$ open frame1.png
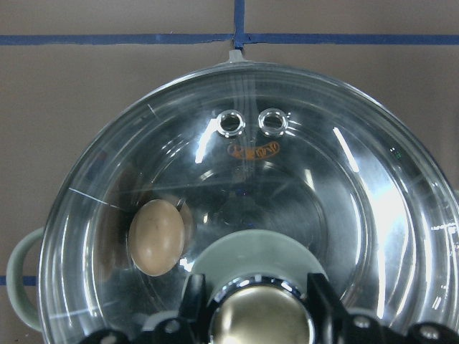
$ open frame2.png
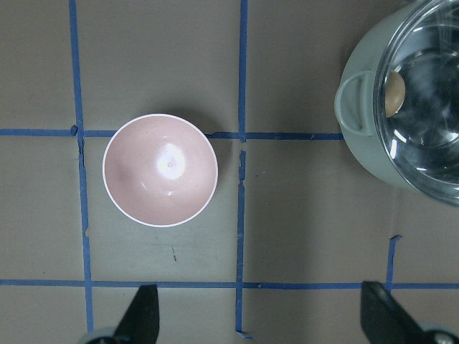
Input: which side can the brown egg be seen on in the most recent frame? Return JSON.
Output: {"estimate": "right"}
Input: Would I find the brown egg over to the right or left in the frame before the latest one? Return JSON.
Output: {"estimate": "left"}
